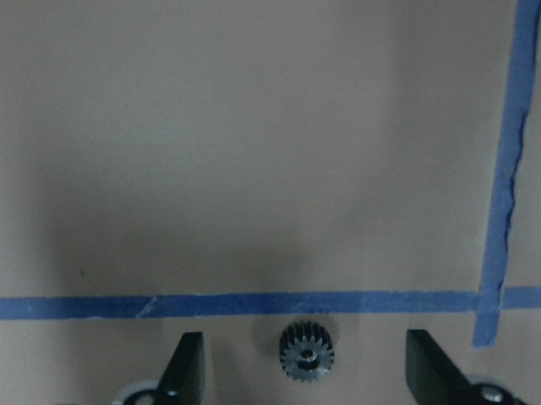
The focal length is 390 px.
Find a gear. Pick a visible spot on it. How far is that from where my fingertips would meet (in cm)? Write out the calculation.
Where the fingertips would meet: pixel (303, 344), depth: about 16.0 cm
Gear: pixel (307, 352), depth: about 15.7 cm
Forward = object depth - fingertip depth = 15.7 - 16.0 = -0.3 cm
Right of the fingertips: about 0.1 cm
Down from the fingertips: about 0.2 cm
Distance = sqrt(forward^2 + right^2 + down^2) = sqrt((-0.3)^2 + 0.1^2 + 0.2^2) = 0.4 cm
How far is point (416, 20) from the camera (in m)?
0.134
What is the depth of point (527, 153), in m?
0.146
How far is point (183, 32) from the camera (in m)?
0.134
